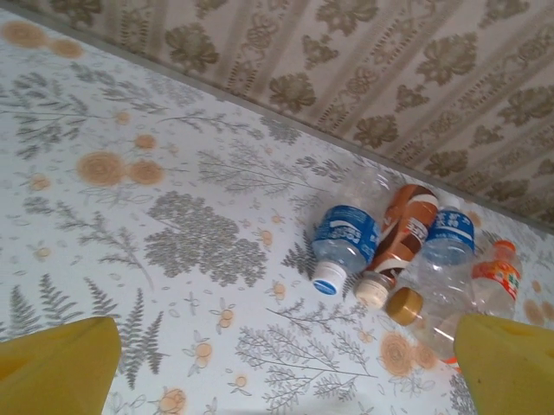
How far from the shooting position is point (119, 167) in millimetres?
337

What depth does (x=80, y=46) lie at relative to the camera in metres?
0.383

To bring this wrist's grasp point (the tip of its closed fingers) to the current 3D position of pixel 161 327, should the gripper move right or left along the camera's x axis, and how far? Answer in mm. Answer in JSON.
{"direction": "left", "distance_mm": 103}

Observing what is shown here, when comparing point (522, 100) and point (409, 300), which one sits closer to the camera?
point (409, 300)

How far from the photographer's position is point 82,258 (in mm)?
286

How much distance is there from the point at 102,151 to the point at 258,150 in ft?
0.573

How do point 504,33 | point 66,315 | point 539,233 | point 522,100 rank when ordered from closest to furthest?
point 66,315
point 504,33
point 522,100
point 539,233

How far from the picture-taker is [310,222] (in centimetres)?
40.4

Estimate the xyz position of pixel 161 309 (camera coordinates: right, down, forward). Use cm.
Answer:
(-10.4, 8.9, 29.4)

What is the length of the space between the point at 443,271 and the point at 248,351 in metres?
0.292

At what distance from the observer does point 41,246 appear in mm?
278

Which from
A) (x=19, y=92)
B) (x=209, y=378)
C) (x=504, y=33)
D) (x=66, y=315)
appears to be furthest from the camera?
(x=504, y=33)

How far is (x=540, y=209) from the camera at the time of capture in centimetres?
62.8

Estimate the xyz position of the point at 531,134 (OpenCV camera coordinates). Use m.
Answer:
(0.363, -0.106, 0.480)

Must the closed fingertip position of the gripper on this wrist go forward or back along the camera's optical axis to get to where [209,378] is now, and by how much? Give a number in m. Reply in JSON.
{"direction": "forward", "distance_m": 0.192}

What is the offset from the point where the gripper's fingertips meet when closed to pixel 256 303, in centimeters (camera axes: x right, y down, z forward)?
(-2.5, 5.9, 23.8)

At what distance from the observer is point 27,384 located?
2.46 inches

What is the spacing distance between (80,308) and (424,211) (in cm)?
37.1

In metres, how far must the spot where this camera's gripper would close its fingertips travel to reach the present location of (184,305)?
0.233

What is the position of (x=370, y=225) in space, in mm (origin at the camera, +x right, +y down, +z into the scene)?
(96, 18, 357)

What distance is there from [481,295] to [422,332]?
8.8 cm

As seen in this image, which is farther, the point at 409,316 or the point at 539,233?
the point at 539,233

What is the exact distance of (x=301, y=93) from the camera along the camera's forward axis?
464 mm

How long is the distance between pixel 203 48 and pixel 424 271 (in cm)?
40.7

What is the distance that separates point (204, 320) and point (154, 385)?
64mm

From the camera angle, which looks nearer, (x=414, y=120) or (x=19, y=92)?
(x=19, y=92)

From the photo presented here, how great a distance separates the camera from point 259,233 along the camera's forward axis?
36.9 centimetres
